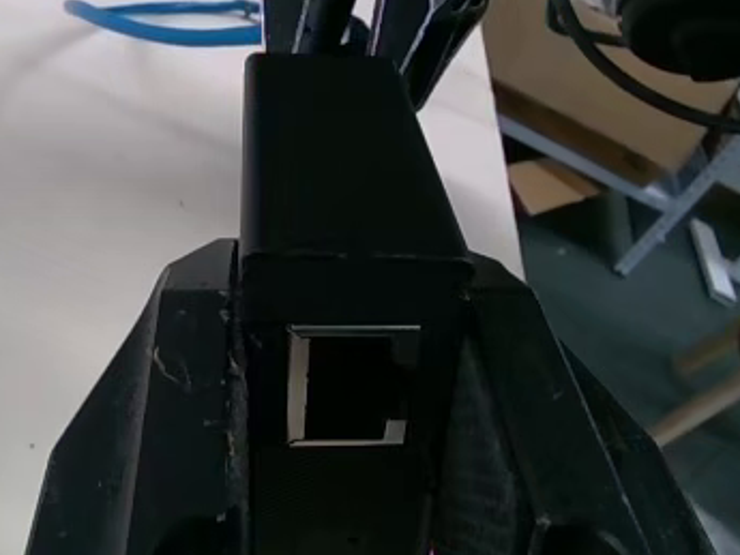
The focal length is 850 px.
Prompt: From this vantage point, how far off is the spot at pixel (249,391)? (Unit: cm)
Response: 7.8 centimeters

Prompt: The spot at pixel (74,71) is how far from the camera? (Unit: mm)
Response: 320 millimeters

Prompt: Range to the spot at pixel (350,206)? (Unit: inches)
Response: 3.2 inches

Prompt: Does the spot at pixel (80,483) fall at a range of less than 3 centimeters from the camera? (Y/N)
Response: N

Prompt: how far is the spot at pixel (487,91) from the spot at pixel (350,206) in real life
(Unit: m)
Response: 0.363 meters

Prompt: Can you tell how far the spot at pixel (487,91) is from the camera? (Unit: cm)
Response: 42.7 centimeters

